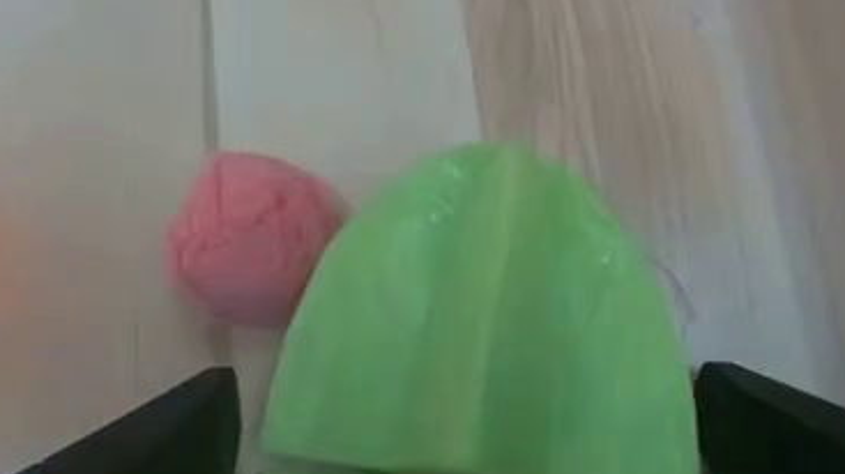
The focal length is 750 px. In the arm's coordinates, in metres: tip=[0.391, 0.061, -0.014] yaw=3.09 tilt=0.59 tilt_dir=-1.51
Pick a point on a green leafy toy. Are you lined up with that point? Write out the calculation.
Green leafy toy: at (473, 419)
Where the gripper would land: (474, 393)
Offset right in the image ≈ -0.001 m
Offset up in the image ≈ -0.005 m
Image right, in the arm's axes = (cos(yaw), sin(yaw)) = (cos(3.09), sin(3.09)) = (-0.999, 0.052)
Image up, in the arm's axes = (-sin(yaw), cos(yaw)) = (-0.052, -0.999)
Move = offset right × image right + offset up × image up = -0.001 × (-0.999, 0.052) + (-0.005) × (-0.052, -0.999) = (0.001, 0.005) m
New position = tip + move = (0.391, 0.061) + (0.001, 0.005) = (0.392, 0.066) m
Length of the move = √(0.001² + 0.005²) = 0.005 m
Lined up (within 0.02 m)? 0.005 < 0.02, so yes
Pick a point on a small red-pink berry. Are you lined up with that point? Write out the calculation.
Small red-pink berry: at (256, 240)
Where the gripper would land: (474, 393)
Offset right in the image ≈ -0.028 m
Offset up in the image ≈ 0.019 m
Image right, in the arm's axes = (cos(yaw), sin(yaw)) = (cos(3.09), sin(3.09)) = (-0.999, 0.052)
Image up, in the arm's axes = (-sin(yaw), cos(yaw)) = (-0.052, -0.999)
Move = offset right × image right + offset up × image up = -0.028 × (-0.999, 0.052) + 0.019 × (-0.052, -0.999) = (0.027, -0.020) m
New position = tip + move = (0.391, 0.061) + (0.027, -0.020) = (0.418, 0.041) m
Length of the move = √(0.027² + (-0.020)²) = 0.034 m
Lined up (within 0.02 m)? 0.034 ≥ 0.02, so no
